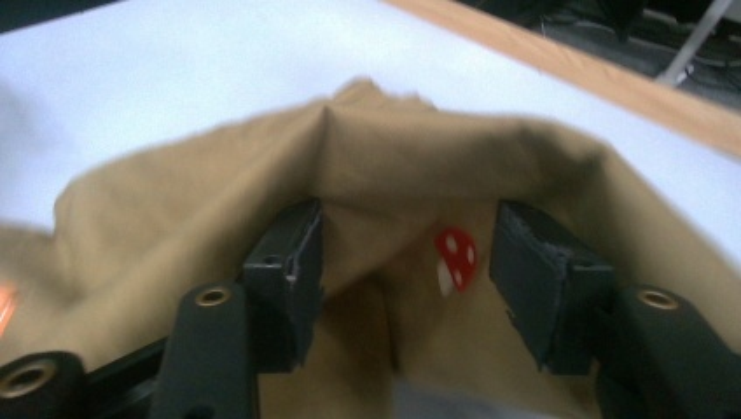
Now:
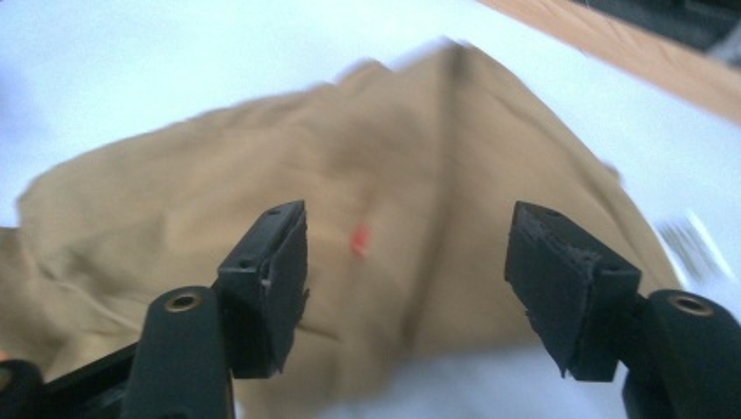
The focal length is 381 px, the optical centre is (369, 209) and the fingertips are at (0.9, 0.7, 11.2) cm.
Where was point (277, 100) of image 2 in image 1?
[281, 111]
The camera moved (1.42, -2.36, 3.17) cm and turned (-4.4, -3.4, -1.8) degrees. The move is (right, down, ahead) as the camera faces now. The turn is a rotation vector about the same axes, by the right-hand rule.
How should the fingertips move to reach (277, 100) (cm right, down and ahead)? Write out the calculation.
In image 1: (281, 111)
Lens distortion: small
With the camera's turn undone = (281, 111) rotated by (4.4, 3.4, 1.8) degrees = (306, 78)
Parallax in x = 306 - 277 = 29 px
Pixels from centre = 306 - 369 = -63 px
Depth = (focal length × move right - pixels from centre × move ahead) / parallax = (381 × 1.42 - (-63) × 3.17) / 29 = (541.02 - (-199.71)) / 29 = 740.73 / 29 = 25.5 cm
Right of the camera = (x - centre x) × depth / focal length = (277 - 369) × 25.5 / 381 = -6.2 cm
Down from the camera = (y - centre y) × depth / focal length = (100 - 209) × 25.5 / 381 = -7.3 cm
From the fingertips = (right, down, depth) - fingertips = (-6.2, -7.3, 25.5) - (0.9, 0.7, 11.2) = (-7.1, -8.0, 14.3) cm
Would closing now pinch that exact spot? no
